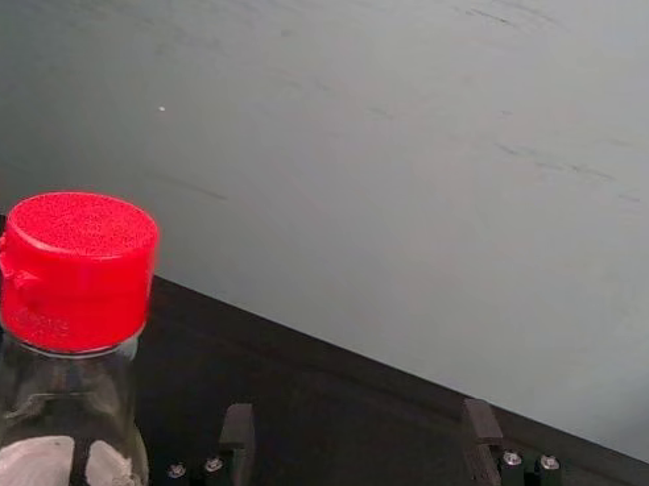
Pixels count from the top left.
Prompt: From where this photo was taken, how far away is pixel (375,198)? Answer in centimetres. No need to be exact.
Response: About 66 cm.

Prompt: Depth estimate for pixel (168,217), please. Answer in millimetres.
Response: Estimated at 721 mm.

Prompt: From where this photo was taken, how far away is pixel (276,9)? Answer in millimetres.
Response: Roughly 592 mm.

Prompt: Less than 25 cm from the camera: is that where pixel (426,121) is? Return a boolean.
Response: False

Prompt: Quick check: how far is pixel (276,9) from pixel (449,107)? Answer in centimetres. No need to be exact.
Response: Estimated: 23 cm.

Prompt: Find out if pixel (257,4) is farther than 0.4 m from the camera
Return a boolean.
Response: True

